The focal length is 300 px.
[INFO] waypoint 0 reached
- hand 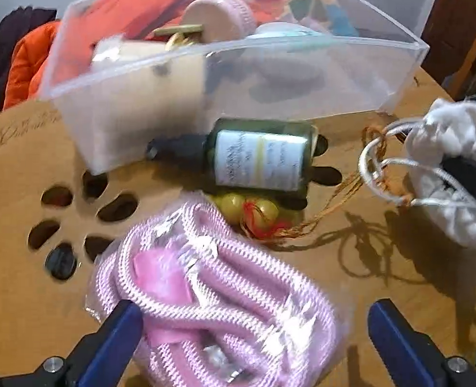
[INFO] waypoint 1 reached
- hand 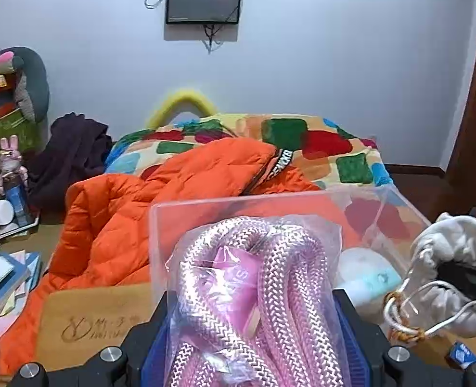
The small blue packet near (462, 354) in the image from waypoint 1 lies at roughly 19 cm from the camera.
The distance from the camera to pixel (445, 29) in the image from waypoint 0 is 160 cm.
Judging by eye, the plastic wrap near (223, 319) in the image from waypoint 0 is 11 cm from the camera.
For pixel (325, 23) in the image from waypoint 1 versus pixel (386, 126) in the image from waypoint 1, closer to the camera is pixel (325, 23) in the image from waypoint 1.
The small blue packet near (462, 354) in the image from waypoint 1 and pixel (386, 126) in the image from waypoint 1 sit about 211 cm from each other.
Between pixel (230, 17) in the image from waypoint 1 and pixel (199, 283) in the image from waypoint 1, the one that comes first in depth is pixel (199, 283) in the image from waypoint 1.
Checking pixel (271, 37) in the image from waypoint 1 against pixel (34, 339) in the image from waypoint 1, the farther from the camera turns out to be pixel (271, 37) in the image from waypoint 1.
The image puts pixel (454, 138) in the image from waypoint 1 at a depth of 200 cm.
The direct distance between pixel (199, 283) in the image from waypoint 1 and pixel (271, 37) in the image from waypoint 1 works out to 176 cm.
